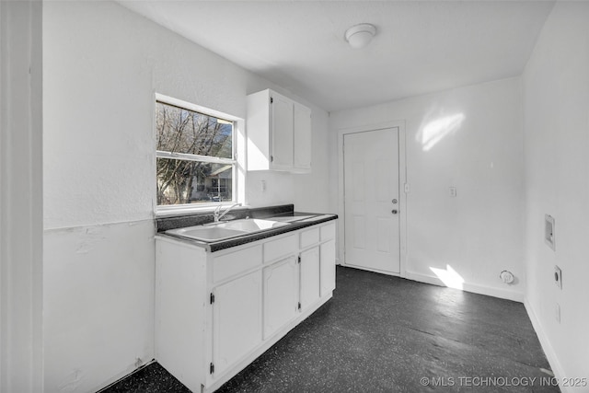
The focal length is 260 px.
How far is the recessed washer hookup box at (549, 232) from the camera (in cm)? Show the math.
Opposite edges: (549, 214), (549, 247)
Actual span: about 22.3 cm
Span in pixels = 247 - 214 = 33 px
Distance from the camera = focal length * actual span / span in pixels = 260 * 22.3 / 33 = 175.7 cm
